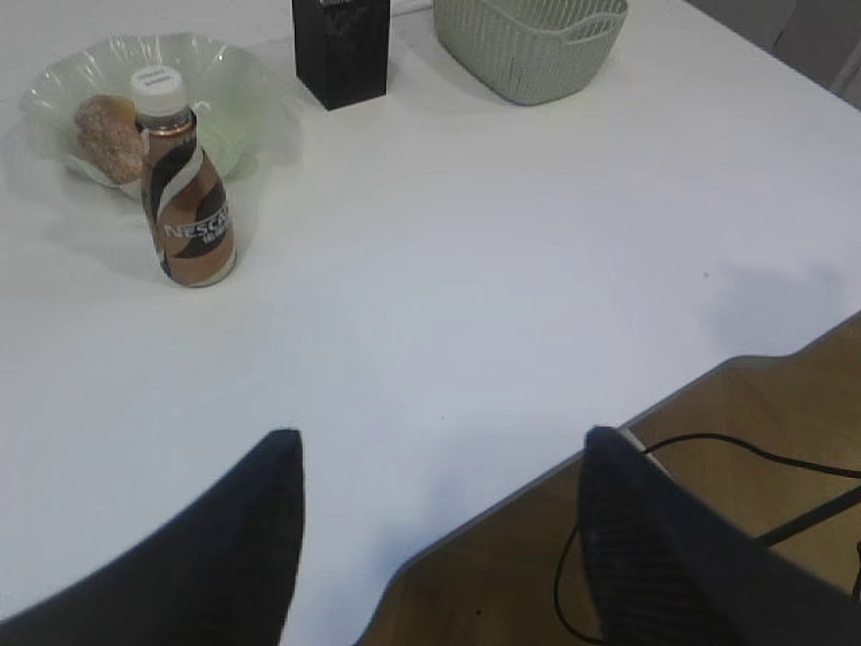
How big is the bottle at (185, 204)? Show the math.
True size ≈ 16.2 cm
Edge pixels: (144, 67), (209, 284)
Size in pixels = √((209 - 144)² + (284 - 67)²) = 227 px
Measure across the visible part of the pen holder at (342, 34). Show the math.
True size ≈ 9.6 cm
Edge pixels: (295, 55), (386, 55)
Size in pixels = 386 - 295 = 91 px
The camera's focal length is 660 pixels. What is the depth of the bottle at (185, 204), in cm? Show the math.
Depth = focal length × true size / size in pixels = 660 × 16.2 / 227 = 47.1 cm
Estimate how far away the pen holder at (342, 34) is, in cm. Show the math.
Depth = focal length × true size / size in pixels = 660 × 9.6 / 91 = 69.6 cm
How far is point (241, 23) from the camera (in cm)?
77.4
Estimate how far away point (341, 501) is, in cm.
41.7
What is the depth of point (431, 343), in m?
0.50
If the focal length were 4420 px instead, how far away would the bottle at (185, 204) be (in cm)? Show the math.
Depth = focal length × true size / size in pixels = 4420 × 16.2 / 227 = 315.4 cm
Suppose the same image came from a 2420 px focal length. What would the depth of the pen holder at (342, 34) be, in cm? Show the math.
Depth = focal length × true size / size in pixels = 2420 × 9.6 / 91 = 255.3 cm
